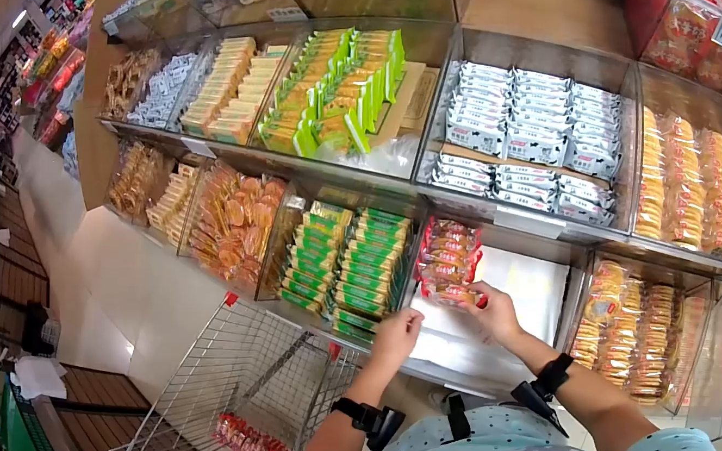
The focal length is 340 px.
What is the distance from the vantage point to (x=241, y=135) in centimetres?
56.8

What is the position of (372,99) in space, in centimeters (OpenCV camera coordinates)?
(1.6, -20.3, 51.3)

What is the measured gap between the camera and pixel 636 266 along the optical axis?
524 mm

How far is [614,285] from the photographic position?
1.539 feet

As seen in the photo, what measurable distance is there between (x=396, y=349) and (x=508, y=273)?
11.29 inches

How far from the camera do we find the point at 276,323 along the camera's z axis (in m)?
1.010

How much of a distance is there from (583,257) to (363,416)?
1.464 ft

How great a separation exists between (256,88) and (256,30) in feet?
0.638

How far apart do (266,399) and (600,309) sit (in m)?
0.965

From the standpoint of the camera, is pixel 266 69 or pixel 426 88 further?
pixel 266 69

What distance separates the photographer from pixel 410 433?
0.420 m

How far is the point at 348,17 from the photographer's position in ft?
1.852

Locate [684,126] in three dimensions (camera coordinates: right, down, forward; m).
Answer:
(0.580, -0.169, 0.369)

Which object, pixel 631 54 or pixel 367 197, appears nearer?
pixel 631 54

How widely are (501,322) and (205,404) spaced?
2.944 ft

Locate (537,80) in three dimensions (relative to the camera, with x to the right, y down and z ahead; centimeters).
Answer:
(29.0, -24.1, 46.4)

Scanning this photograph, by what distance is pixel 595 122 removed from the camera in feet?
1.366

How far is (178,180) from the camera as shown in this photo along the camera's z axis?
0.972 meters

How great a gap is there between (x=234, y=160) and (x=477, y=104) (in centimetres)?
58.2

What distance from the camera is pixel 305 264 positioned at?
707 mm

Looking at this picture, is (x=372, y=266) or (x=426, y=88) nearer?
(x=426, y=88)
